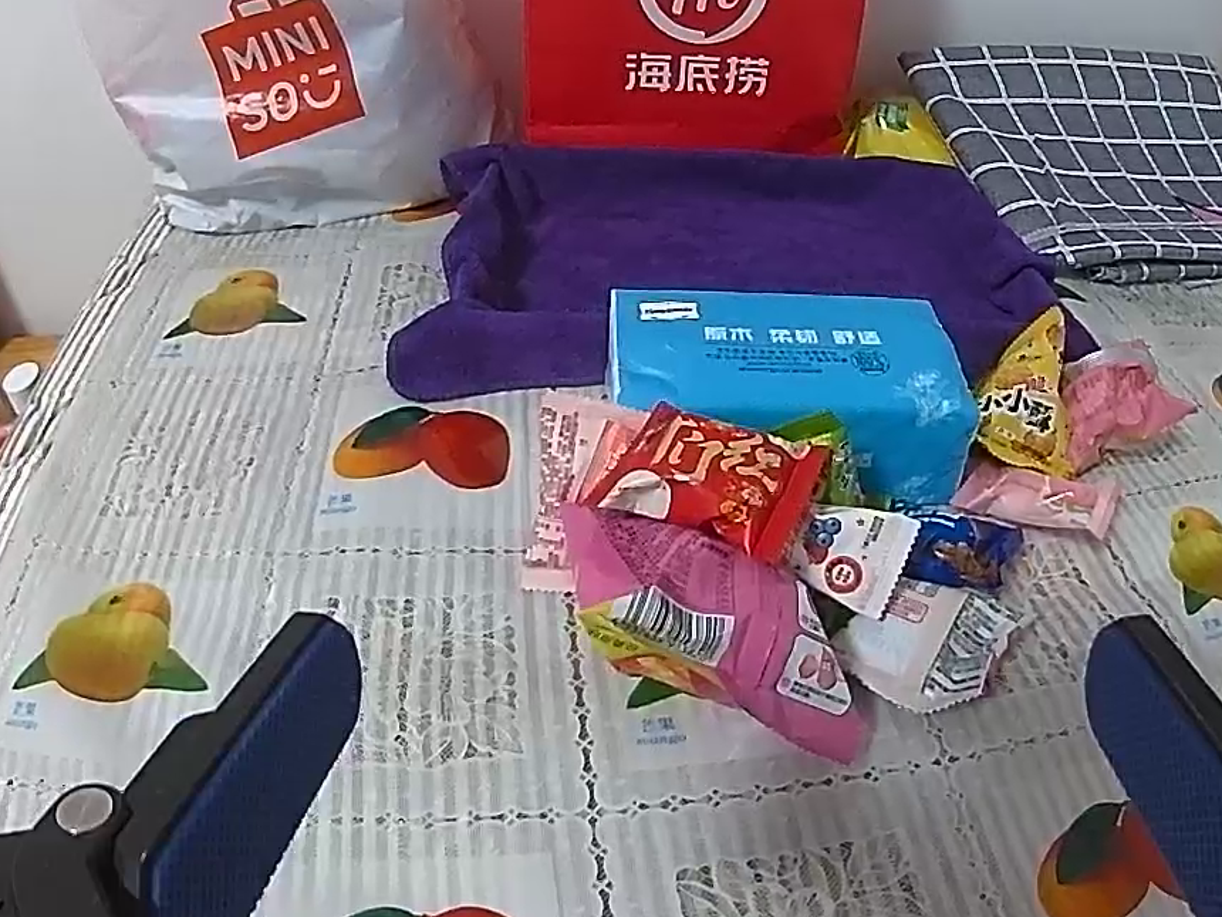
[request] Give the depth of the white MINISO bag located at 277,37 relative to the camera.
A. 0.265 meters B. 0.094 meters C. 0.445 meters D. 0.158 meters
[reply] C. 0.445 meters
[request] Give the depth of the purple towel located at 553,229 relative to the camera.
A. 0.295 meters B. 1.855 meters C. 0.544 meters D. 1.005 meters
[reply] C. 0.544 meters
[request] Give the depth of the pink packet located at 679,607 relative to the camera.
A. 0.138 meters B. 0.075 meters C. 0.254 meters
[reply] C. 0.254 meters
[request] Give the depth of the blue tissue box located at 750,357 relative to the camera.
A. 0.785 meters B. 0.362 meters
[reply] B. 0.362 meters
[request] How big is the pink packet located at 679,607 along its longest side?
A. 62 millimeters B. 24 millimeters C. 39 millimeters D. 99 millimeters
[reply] D. 99 millimeters
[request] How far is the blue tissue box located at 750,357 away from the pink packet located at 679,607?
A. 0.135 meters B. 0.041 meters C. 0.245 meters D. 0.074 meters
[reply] A. 0.135 meters
